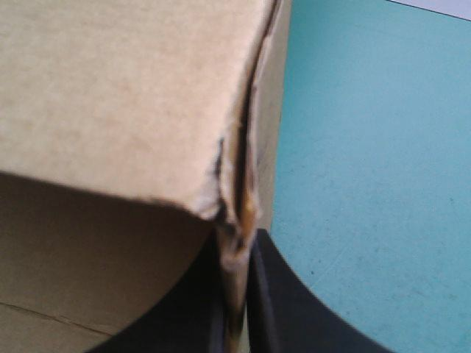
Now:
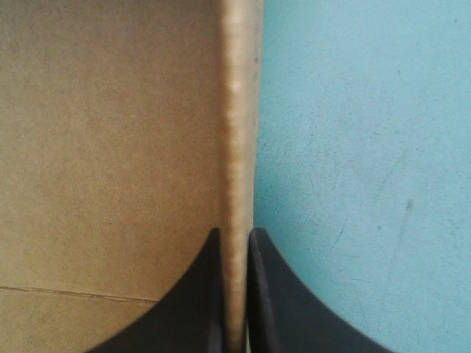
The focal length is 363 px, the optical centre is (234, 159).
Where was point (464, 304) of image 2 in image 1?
out of view
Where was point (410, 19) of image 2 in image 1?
[459, 135]
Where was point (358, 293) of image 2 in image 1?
out of view
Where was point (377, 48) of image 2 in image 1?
[414, 162]
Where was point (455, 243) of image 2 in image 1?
out of view
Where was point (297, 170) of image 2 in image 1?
hidden
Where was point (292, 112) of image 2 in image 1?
[284, 230]
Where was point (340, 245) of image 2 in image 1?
out of view
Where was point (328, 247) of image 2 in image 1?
out of view
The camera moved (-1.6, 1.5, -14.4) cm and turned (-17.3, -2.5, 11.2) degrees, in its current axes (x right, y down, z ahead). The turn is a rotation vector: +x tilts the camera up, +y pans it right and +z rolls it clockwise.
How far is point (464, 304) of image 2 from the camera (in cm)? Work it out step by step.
Match in image 1: out of view, so can't triangulate
Depth ≈ 33.5 cm
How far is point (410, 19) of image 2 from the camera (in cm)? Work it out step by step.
Match in image 1: (459, 135)
Lens distortion: small
With the camera's turn undone = (459, 135) rotated by (17.3, 2.5, -11.2) degrees = (482, -35)
Parallax in x = 482 - 410 = 72 px
Pixels from centre = 482 - 234 = 248 px
Depth = (focal length * move right - pixels from centre * move ahead) / parallax = (363 * (-1.6) - 248 * (-14.4)) / 72 = (-580.8 - (-3571.2)) / 72 = 2990.4 / 72 = 41.5 cm
